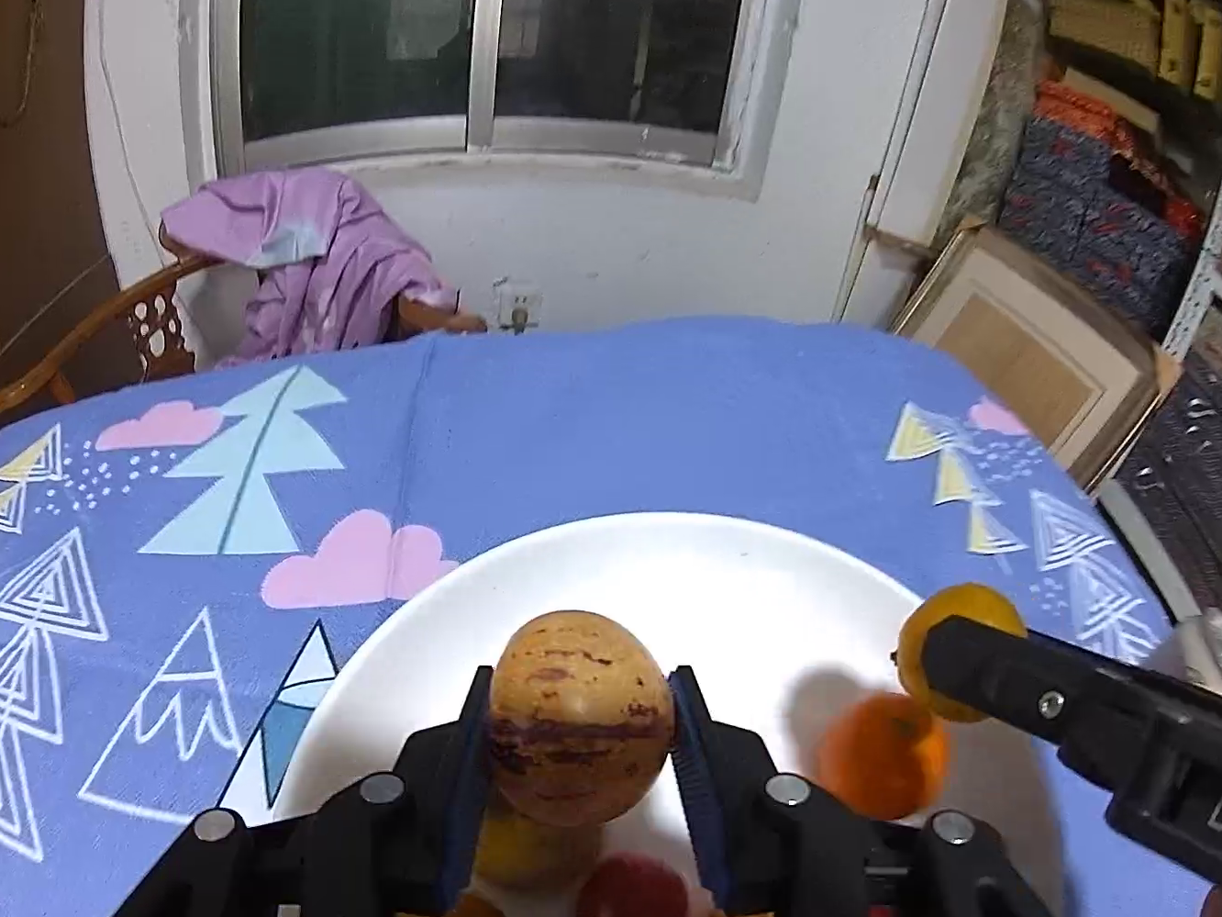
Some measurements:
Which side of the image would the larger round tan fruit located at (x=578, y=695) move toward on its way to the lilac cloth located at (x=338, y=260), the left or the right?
left

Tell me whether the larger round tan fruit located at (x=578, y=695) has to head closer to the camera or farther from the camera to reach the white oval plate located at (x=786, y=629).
farther

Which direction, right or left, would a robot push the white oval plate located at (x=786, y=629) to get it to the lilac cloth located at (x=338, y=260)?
left

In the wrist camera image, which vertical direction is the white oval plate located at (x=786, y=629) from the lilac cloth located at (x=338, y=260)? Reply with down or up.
down

